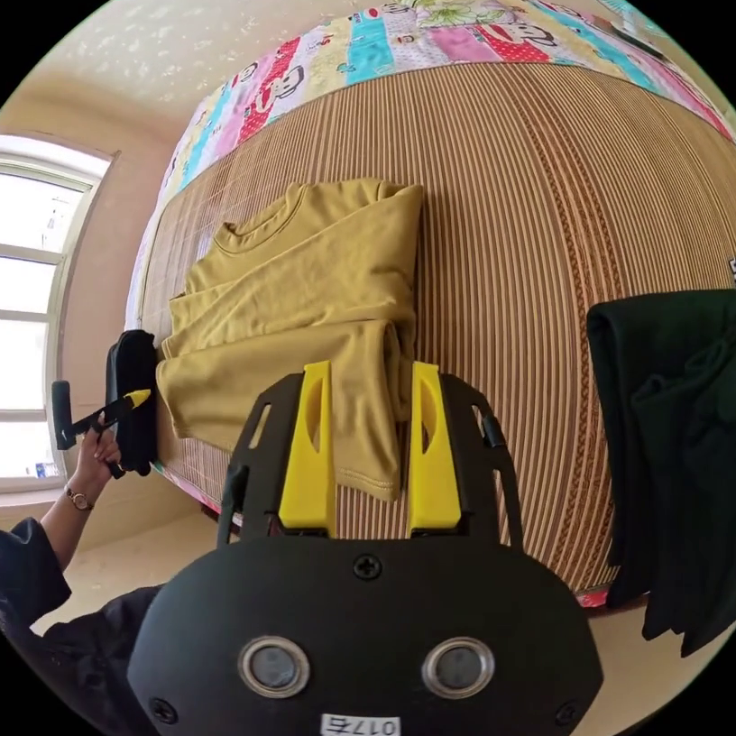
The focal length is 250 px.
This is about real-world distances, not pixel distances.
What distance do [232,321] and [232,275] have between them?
9.7 cm

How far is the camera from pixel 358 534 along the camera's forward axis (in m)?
0.292

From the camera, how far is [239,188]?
1.458ft

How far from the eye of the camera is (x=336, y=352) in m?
0.280

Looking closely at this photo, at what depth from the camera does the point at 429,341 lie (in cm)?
27.1

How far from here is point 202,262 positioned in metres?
0.453

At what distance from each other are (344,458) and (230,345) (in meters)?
0.241

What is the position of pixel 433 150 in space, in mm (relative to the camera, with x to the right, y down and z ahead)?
(91, -307, 271)

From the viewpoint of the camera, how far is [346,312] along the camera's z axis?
286 mm

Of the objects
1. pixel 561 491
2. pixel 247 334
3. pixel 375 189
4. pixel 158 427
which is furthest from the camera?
pixel 158 427

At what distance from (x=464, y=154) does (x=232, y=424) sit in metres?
0.534

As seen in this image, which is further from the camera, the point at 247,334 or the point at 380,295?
the point at 247,334

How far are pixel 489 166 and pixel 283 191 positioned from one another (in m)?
0.342

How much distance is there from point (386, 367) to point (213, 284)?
15.65 inches

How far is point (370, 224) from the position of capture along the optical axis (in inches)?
10.72

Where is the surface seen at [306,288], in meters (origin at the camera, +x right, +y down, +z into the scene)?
(-0.082, -0.106, 0.321)

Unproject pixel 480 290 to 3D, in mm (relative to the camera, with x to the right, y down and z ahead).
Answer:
(122, -84, 252)

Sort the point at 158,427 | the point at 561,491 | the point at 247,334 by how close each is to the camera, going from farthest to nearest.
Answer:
the point at 158,427
the point at 247,334
the point at 561,491

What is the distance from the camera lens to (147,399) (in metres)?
0.561

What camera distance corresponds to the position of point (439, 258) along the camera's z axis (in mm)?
270

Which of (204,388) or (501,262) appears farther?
(204,388)

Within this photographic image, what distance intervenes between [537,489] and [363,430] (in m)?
0.201

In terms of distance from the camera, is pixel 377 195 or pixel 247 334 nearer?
pixel 377 195
